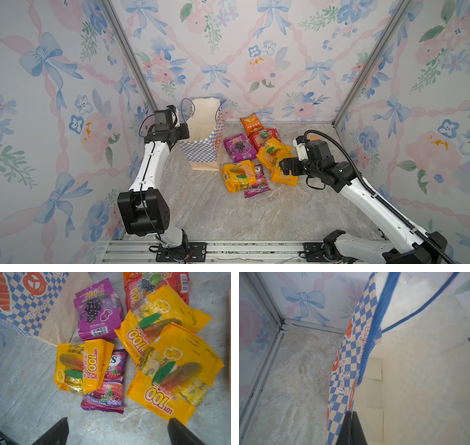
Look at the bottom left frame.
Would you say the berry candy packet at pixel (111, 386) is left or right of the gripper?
left
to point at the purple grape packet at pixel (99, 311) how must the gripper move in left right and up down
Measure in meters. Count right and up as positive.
(-0.063, 0.076)
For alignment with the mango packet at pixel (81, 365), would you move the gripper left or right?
left
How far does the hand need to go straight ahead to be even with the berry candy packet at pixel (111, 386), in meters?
0.162
